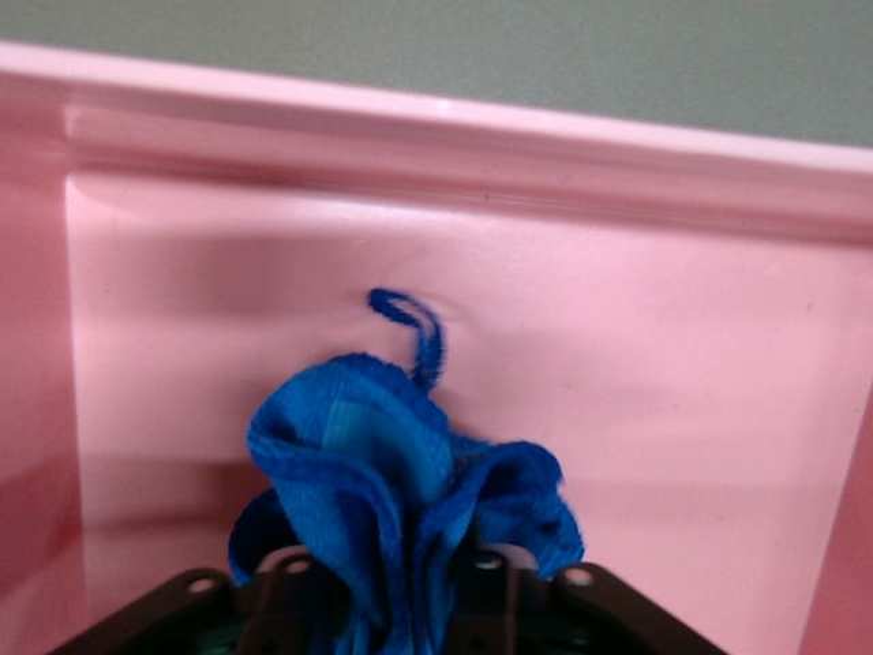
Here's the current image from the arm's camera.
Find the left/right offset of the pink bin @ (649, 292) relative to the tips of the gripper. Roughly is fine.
Right by 8 centimeters
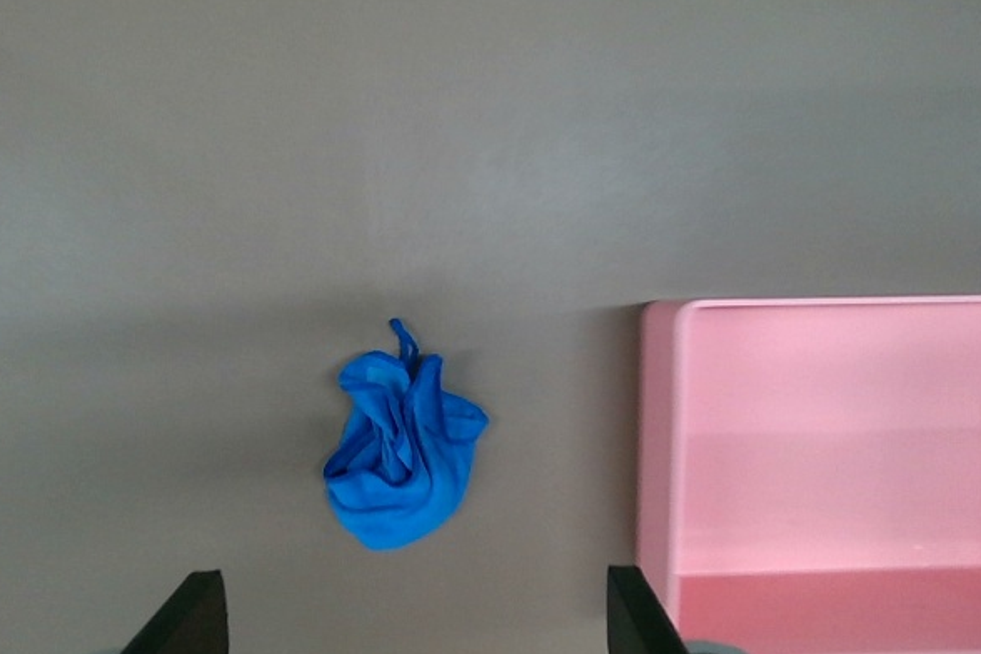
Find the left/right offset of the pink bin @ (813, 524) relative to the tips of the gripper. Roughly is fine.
Right by 29 centimeters
